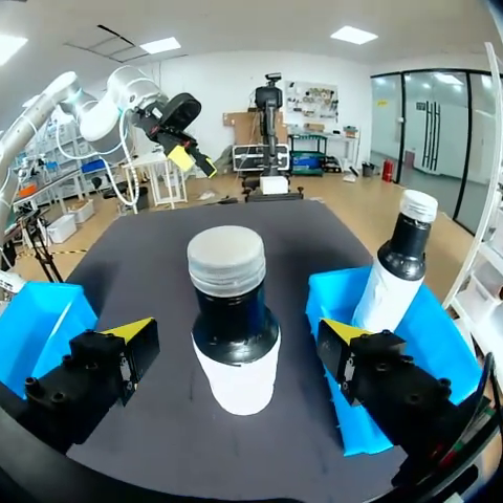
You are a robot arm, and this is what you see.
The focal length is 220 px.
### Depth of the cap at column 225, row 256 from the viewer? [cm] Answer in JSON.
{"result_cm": 10.4}

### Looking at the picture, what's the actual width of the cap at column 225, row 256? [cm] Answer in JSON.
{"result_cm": 3.7}

